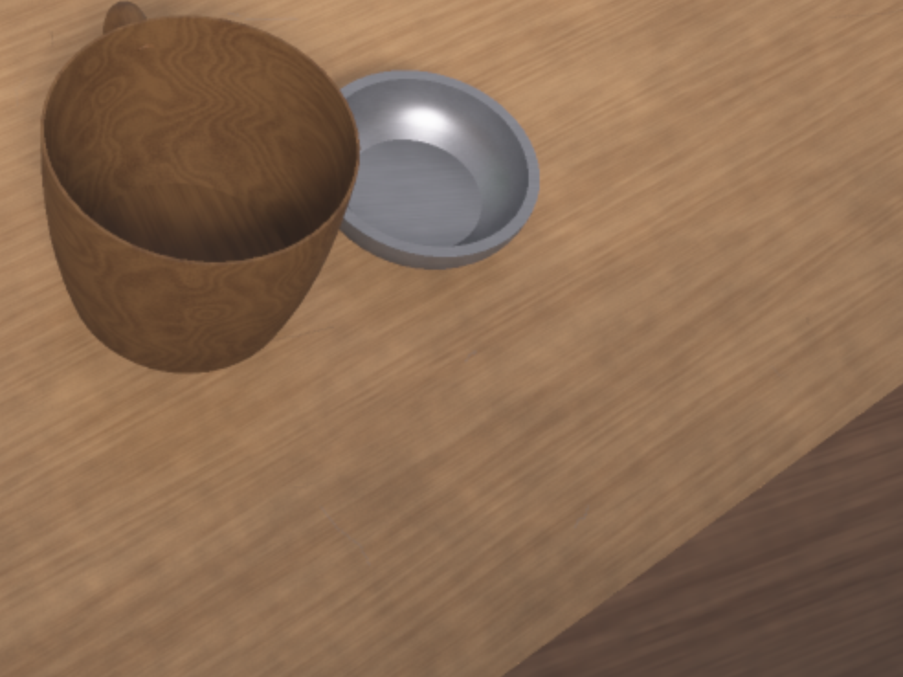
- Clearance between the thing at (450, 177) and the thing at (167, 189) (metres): 0.008
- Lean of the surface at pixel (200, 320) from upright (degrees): 5
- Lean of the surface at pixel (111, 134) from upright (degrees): 8
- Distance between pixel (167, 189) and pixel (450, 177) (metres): 0.108
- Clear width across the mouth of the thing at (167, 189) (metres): 0.096
